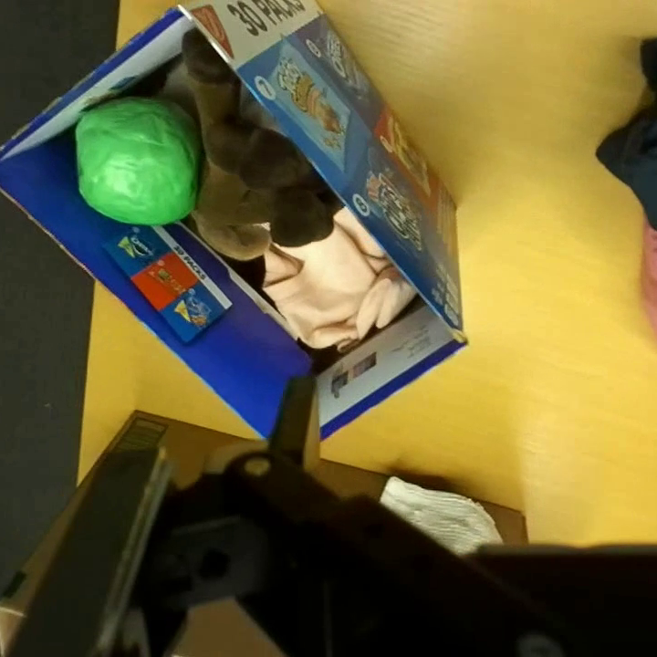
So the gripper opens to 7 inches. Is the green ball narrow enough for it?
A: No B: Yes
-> B
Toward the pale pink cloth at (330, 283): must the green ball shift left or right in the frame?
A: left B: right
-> B
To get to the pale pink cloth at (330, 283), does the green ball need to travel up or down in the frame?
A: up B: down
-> B
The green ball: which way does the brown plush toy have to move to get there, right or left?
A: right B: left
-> B
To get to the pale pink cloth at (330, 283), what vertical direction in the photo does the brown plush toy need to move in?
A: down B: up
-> A
